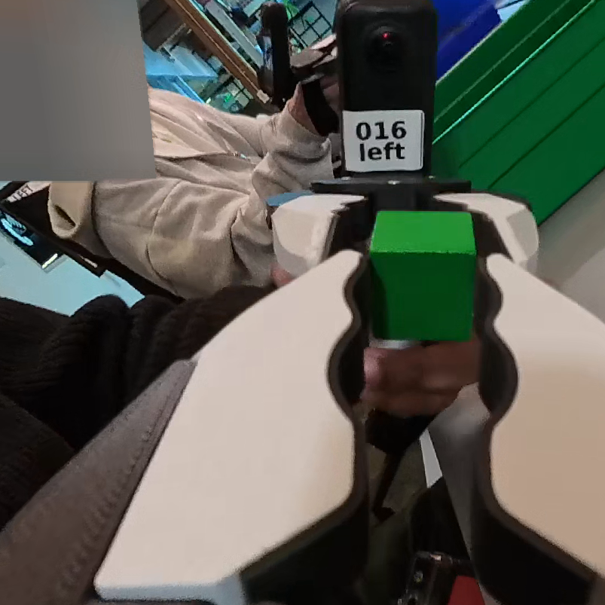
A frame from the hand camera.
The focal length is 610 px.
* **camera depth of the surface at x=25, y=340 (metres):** 0.445
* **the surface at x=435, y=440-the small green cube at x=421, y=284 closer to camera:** small green cube at x=421, y=284
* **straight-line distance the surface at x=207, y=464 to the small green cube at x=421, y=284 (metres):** 0.075
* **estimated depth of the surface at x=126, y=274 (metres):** 1.105
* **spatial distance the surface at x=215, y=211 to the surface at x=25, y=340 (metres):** 0.574
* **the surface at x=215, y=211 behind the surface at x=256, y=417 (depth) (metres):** 0.904
